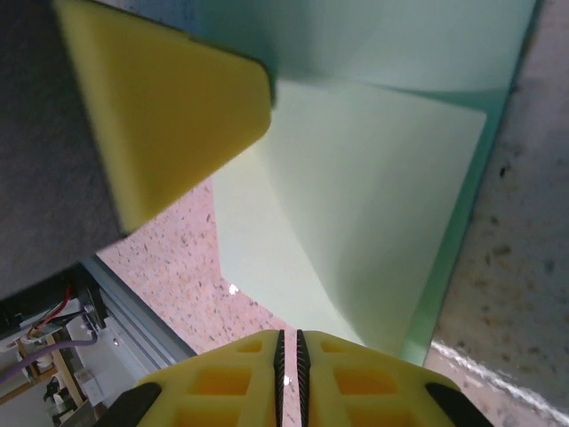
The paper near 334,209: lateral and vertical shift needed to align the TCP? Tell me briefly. Roughly 1.3 cm right and 3.0 cm up.
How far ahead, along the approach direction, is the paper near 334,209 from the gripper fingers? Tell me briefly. Estimated 2.3 cm.
